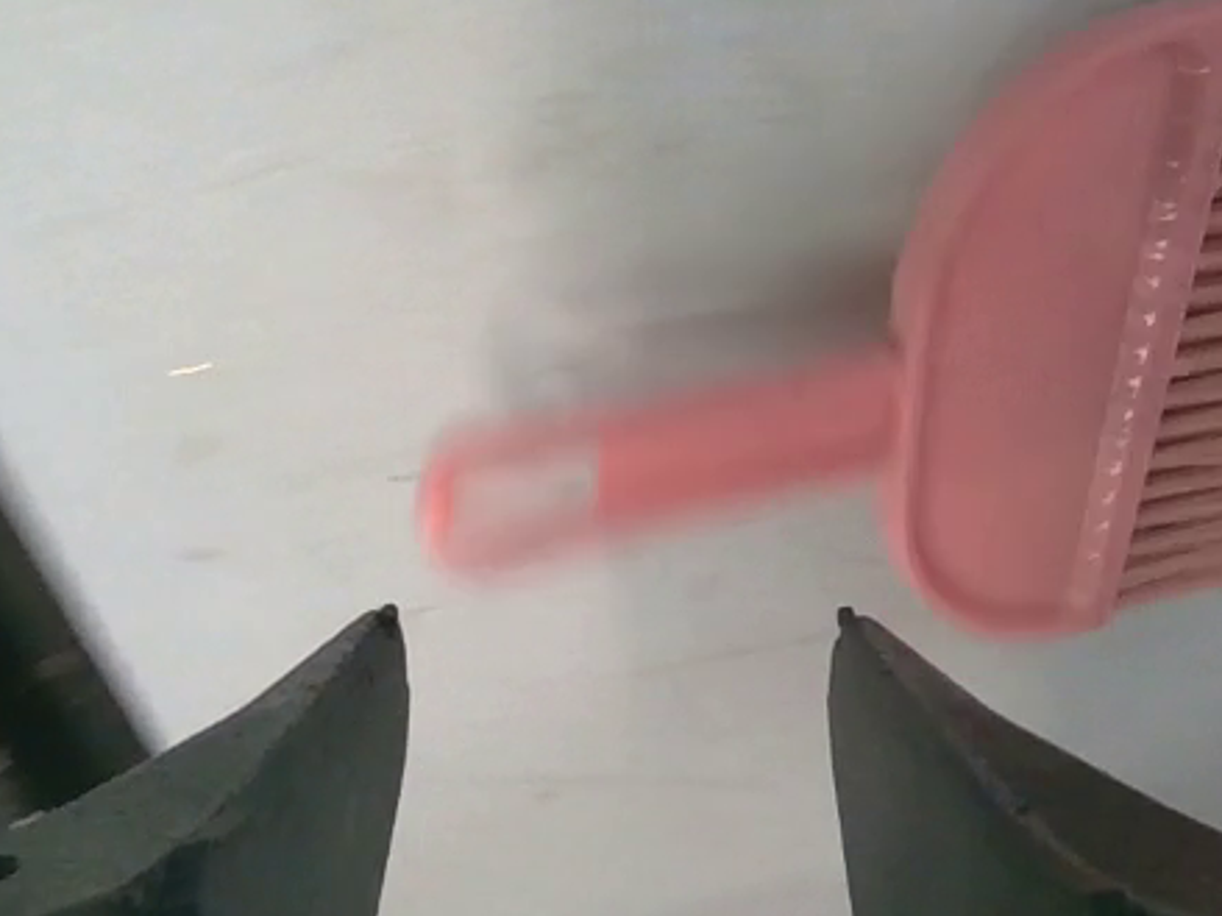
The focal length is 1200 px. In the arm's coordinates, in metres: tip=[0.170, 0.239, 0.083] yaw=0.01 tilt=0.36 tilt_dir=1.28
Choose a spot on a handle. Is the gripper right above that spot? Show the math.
Handle: pixel (549, 483)
Where the gripper would land: (573, 383)
Gap right in the picture ~ -0.005 m
Gap up in the picture ~ -0.019 m
Picture right, in the arm's axes = (cos(yaw), sin(yaw)) = (cos(0.01), sin(0.01)) = (1.000, 0.010)
Picture up, in the arm's axes = (-sin(yaw), cos(yaw)) = (-0.010, 1.000)
Move = gap right * picture right + gap up * picture up = -0.005 * (1.000, 0.010) + (-0.019) * (-0.010, 1.000) = (-0.005, -0.019) m
Target = tip + move = (0.170, 0.239) + (-0.005, -0.019) = (0.165, 0.220) m
Length of the move = sqrt((-0.005)**2 + (-0.019)**2) = 0.01965 m
Lined up (within 0.02 m)? 0.01965 < 0.02, so yes
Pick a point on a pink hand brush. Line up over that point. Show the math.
Pink hand brush: pixel (1117, 413)
Where the gripper would land: (573, 383)
Gap right in the picture ~ 0.101 m
Gap up in the picture ~ -0.010 m
Picture right, in the arm's axes = (cos(yaw), sin(yaw)) = (cos(0.01), sin(0.01)) = (1.000, 0.010)
Picture up, in the arm's axes = (-sin(yaw), cos(yaw)) = (-0.010, 1.000)
Move = gap right * picture right + gap up * picture up = 0.101 * (1.000, 0.010) + (-0.010) * (-0.010, 1.000) = (0.101, -0.009) m
Target = tip + move = (0.170, 0.239) + (0.101, -0.009) = (0.271, 0.230) m
Length of the move = sqrt(0.101**2 + (-0.009)**2) = 0.101 m
Already lined up (within 0.02 m)? 0.101 >= 0.02, so no
